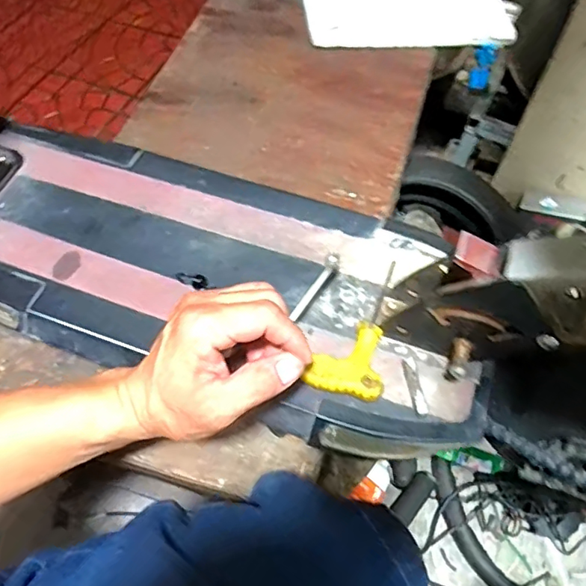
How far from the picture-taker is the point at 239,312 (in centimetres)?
33.3

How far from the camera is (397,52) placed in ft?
2.487

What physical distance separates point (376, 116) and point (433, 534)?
600mm

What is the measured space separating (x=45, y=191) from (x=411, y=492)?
64.5 centimetres

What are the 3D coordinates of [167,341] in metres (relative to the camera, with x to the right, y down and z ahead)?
(-0.080, 0.031, 0.338)

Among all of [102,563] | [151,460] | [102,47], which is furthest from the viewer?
[102,47]

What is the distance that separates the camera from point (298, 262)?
0.468 meters

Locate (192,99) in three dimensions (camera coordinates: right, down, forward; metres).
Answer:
(-0.132, -0.255, 0.702)

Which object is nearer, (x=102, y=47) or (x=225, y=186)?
(x=225, y=186)

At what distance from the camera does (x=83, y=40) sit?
145.5 centimetres

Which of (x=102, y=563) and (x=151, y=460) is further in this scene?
(x=151, y=460)

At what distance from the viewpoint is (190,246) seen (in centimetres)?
47.5

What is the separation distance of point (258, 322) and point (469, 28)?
65.6cm

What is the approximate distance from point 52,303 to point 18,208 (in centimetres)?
11.5

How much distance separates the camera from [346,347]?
42.5 centimetres

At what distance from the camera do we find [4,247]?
1.540ft

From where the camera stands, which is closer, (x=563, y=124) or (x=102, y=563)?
(x=102, y=563)

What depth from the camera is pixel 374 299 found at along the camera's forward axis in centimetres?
44.5

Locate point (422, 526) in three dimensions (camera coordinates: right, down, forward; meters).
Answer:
(0.194, 0.350, 0.781)

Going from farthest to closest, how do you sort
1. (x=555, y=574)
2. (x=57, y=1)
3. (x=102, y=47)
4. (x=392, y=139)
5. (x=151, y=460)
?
(x=57, y=1), (x=102, y=47), (x=555, y=574), (x=392, y=139), (x=151, y=460)

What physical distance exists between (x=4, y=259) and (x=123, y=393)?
19.8 cm

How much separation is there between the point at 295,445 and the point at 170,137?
413mm

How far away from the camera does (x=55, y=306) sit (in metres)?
0.442
